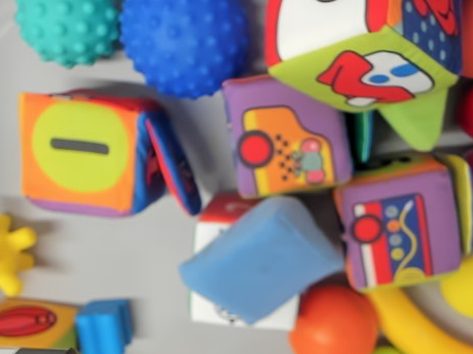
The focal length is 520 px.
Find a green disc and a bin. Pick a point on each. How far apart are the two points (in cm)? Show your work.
Green disc: pixel (85, 150), depth ≈ 35.6 cm
Bin: pixel (111, 263), depth ≈ 45.7 cm
Offset in the image plane ≈ 8.6 cm
Depth offset = 45.7 − 35.6 = 10.1 cm
Total distance = √(offset in the image plane² + depth offset²) = √(8.6² + 10.1²) = 13.3 cm
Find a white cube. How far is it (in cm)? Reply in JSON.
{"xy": [226, 211], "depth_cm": 38.2}
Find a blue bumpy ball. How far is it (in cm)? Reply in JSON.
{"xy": [185, 34], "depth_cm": 33.2}
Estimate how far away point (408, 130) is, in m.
0.346
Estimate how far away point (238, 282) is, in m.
0.309
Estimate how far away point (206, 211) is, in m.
0.380
